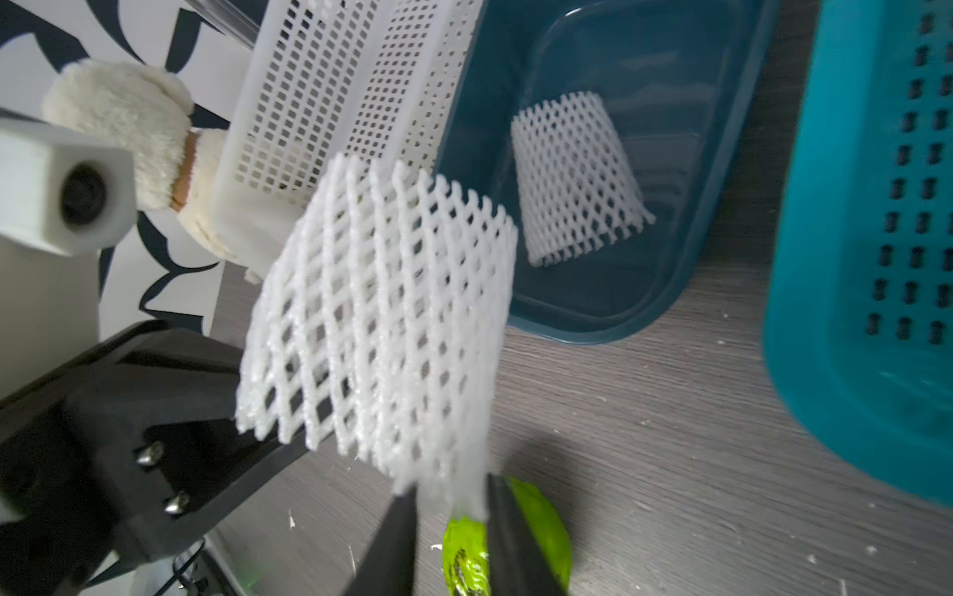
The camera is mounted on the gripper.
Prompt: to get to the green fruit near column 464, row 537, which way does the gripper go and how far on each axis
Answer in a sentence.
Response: The TCP reaches the green fruit near column 464, row 537 after a tool-frame translation of 0.2 cm to the right, 9.8 cm down and 4.5 cm forward.

